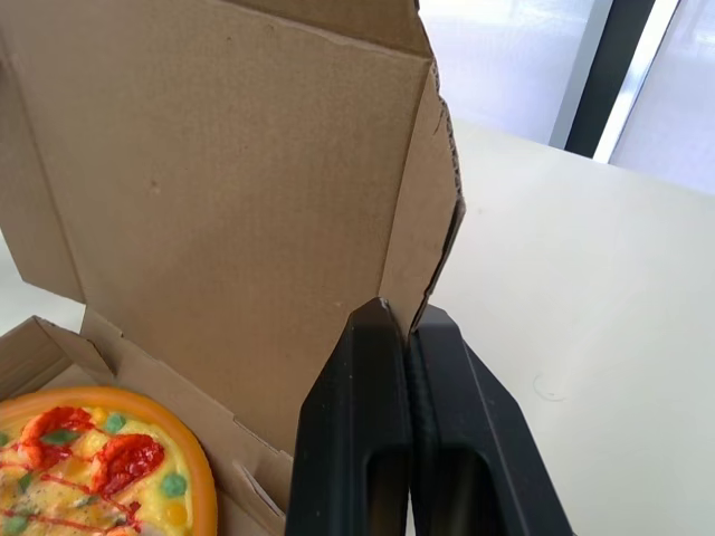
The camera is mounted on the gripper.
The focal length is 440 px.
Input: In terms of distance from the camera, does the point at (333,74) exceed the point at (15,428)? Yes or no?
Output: No.
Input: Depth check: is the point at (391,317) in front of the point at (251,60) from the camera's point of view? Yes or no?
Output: Yes.
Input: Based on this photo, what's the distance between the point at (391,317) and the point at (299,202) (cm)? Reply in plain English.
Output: In the real scene, the point at (391,317) and the point at (299,202) are separated by 5.5 centimeters, point to point.
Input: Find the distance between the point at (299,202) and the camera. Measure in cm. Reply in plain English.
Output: The distance from the camera to the point at (299,202) comes out to 12.5 centimeters.
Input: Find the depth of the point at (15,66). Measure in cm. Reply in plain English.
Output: Measured from the camera, the point at (15,66) is 17.8 centimeters away.
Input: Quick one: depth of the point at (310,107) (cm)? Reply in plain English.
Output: The camera is separated from the point at (310,107) by 11.0 centimeters.
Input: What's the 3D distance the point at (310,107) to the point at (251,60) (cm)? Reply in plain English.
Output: The 3D distance between the point at (310,107) and the point at (251,60) comes to 2.2 centimeters.
